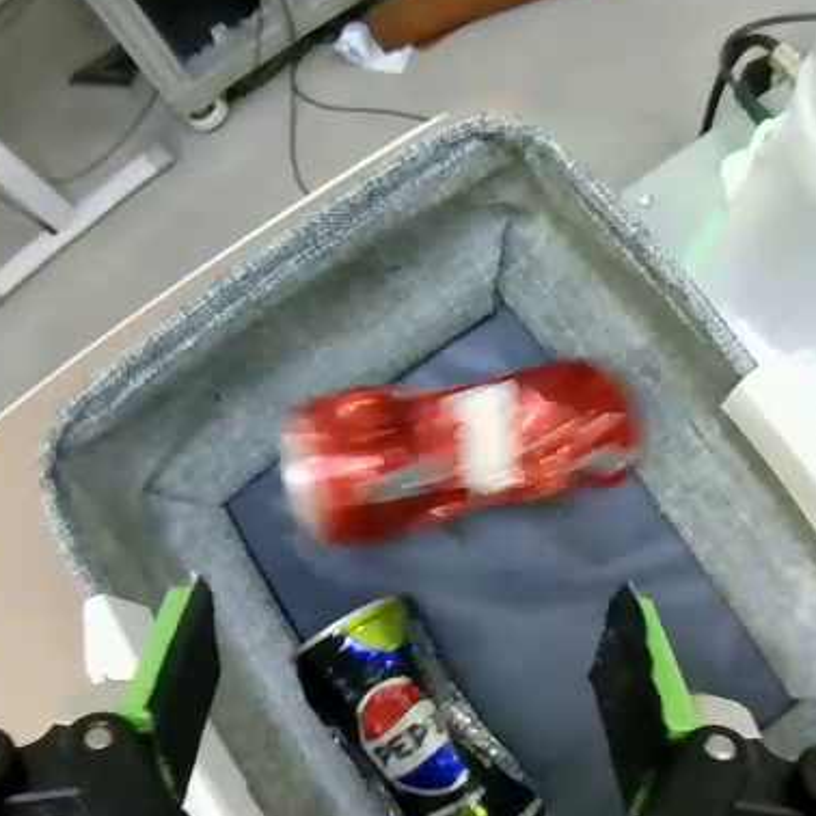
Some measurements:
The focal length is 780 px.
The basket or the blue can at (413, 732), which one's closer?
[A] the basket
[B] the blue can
B
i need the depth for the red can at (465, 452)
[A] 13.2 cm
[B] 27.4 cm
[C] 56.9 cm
B
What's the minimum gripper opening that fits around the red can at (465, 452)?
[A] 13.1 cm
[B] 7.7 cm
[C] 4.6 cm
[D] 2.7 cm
C
